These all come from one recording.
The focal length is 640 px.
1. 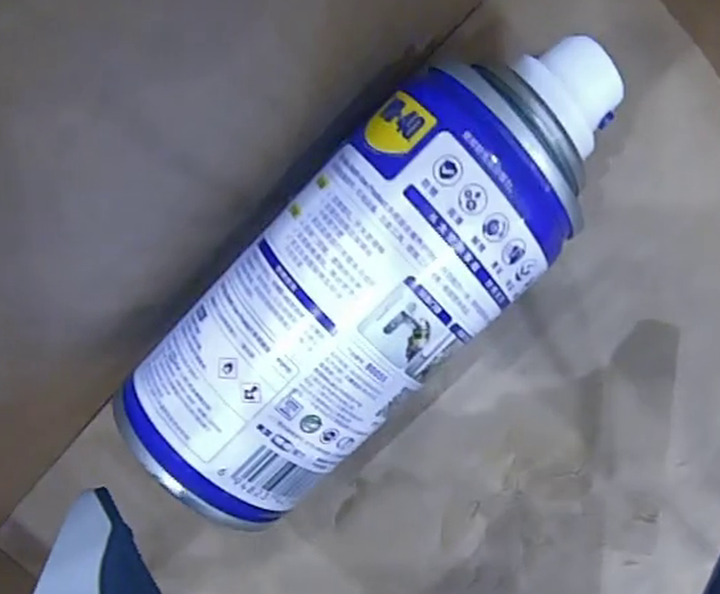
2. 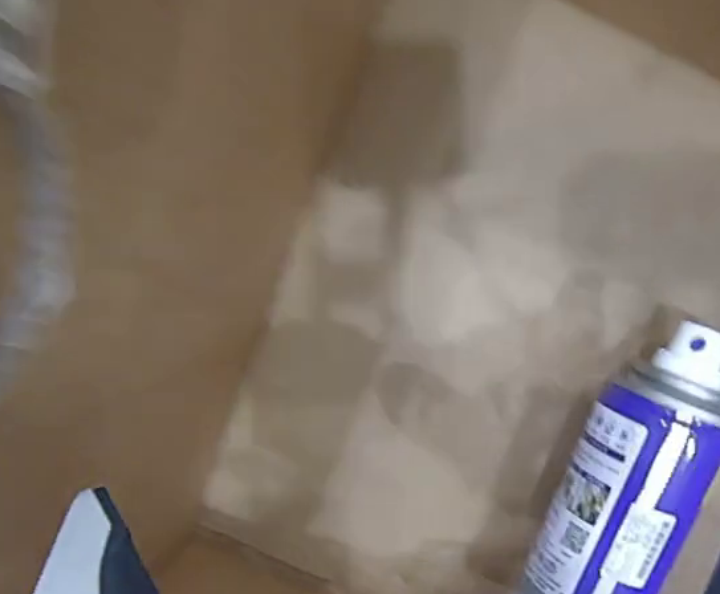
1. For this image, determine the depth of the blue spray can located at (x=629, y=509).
Maybe 17.3cm.
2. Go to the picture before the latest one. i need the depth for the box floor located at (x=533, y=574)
Its depth is about 16.3cm.
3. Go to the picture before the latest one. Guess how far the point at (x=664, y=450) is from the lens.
15.6cm, roughly.
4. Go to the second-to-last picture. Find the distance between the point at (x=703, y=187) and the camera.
It's about 15.5cm away.
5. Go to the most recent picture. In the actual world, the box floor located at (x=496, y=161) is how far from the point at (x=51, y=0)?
Somewhere around 15.0cm.
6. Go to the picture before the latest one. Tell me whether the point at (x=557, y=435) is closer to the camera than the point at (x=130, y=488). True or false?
True
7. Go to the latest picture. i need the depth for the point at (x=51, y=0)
The camera is 9.3cm from the point at (x=51, y=0).
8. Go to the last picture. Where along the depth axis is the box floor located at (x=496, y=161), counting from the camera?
Depth: 21.8cm.
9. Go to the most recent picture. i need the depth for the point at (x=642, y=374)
I'd say 18.4cm.
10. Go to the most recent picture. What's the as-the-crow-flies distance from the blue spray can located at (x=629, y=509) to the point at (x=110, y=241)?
Roughly 14.9cm in a straight line.
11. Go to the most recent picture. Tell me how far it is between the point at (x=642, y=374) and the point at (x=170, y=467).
The distance is about 14.5cm.
